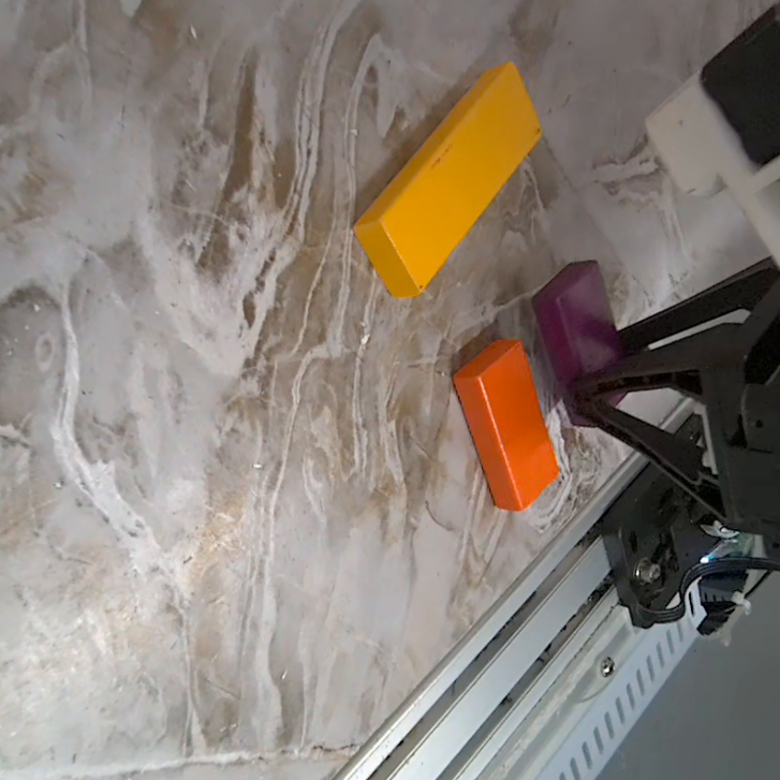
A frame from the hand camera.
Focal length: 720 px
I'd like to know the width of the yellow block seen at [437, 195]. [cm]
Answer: Maybe 3.3 cm.
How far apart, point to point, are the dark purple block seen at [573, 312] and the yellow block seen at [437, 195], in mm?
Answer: I'd say 78 mm.
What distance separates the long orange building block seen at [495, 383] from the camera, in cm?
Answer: The long orange building block seen at [495, 383] sits about 28.4 cm away.
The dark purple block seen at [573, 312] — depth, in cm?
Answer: It's 29.3 cm away.
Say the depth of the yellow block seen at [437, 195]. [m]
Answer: The yellow block seen at [437, 195] sits about 0.254 m away.
